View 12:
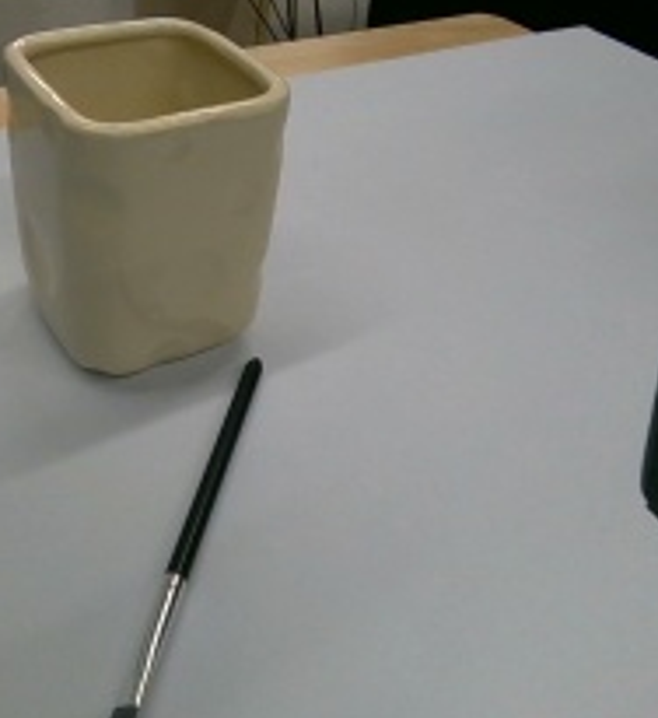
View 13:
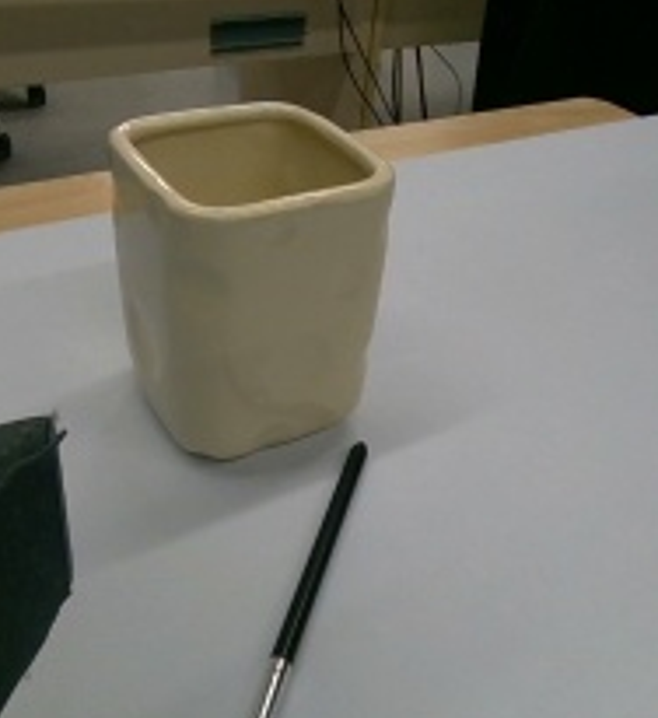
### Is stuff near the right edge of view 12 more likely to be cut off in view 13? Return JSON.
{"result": "yes"}

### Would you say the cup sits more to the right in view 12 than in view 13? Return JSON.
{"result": "no"}

